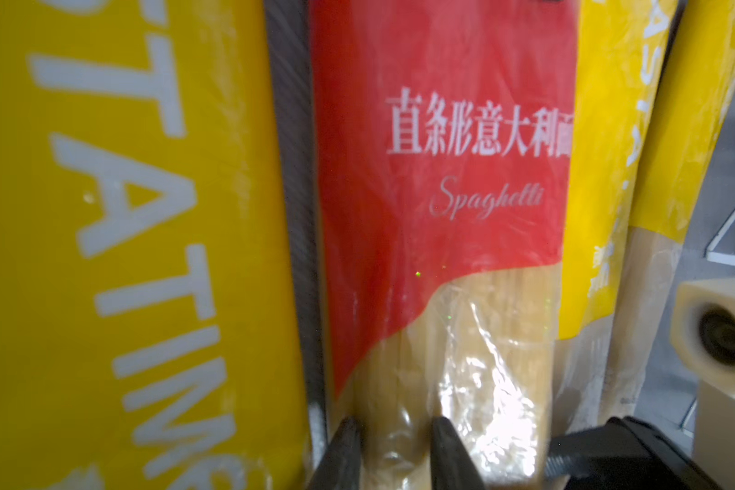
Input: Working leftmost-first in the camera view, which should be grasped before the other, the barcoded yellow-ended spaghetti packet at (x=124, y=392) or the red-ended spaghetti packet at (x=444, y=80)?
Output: The barcoded yellow-ended spaghetti packet.
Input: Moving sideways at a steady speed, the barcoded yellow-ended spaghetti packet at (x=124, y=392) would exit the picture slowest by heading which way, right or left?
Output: Right.
